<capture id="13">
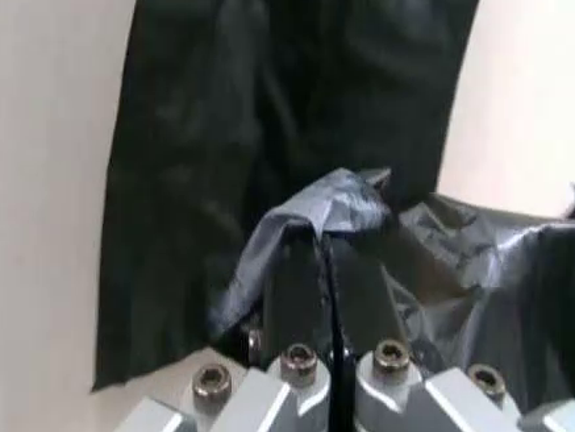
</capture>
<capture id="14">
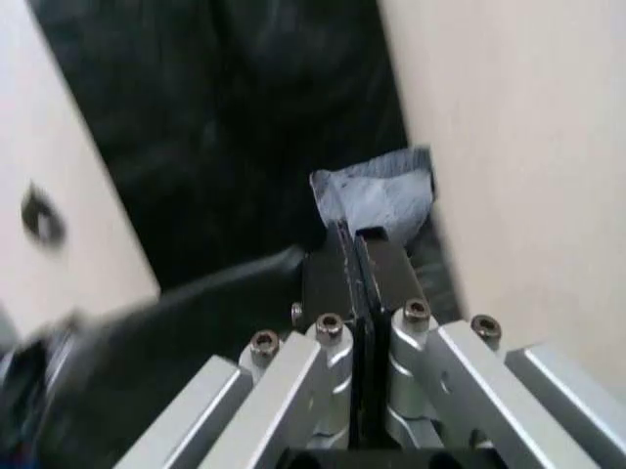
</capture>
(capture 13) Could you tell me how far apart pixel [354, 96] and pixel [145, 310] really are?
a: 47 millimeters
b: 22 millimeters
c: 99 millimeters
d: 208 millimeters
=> d: 208 millimeters
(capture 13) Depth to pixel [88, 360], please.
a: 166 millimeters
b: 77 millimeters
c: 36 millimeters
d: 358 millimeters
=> d: 358 millimeters
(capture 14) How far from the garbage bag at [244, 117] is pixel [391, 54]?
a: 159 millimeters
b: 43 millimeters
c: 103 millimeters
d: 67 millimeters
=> a: 159 millimeters
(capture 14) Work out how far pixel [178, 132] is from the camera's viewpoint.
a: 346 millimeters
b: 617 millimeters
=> a: 346 millimeters
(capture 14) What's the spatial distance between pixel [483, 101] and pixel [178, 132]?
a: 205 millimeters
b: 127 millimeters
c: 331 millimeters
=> c: 331 millimeters
